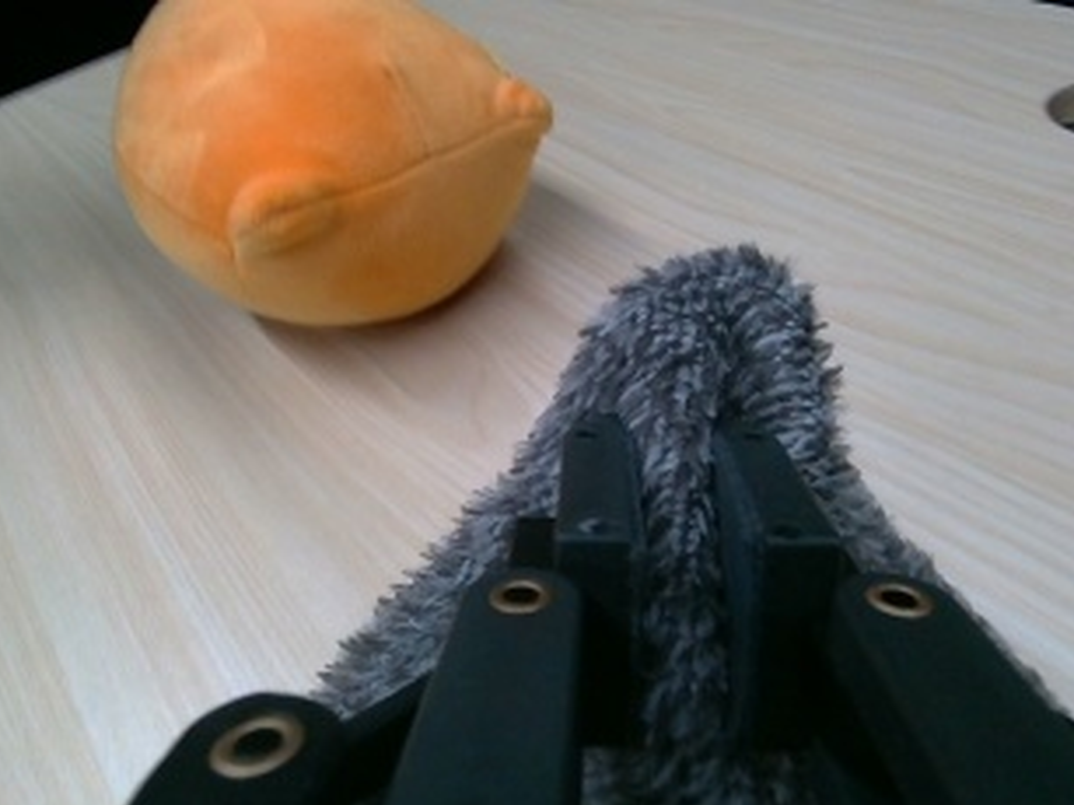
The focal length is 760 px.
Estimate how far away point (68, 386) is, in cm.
28.6
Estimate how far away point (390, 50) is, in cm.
21.9
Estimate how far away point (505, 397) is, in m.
0.249
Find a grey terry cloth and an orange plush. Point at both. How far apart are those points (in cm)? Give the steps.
Grey terry cloth: at (704, 348), depth ≈ 11.9 cm
Orange plush: at (327, 127), depth ≈ 21.0 cm
Difference across the image ≈ 11.4 cm
Depth difference = 21.0 − 11.9 = 9.1 cm
Straight-line distance = √(difference across the image² + depth difference²) = √(11.4² + 9.1²) = 14.6 cm
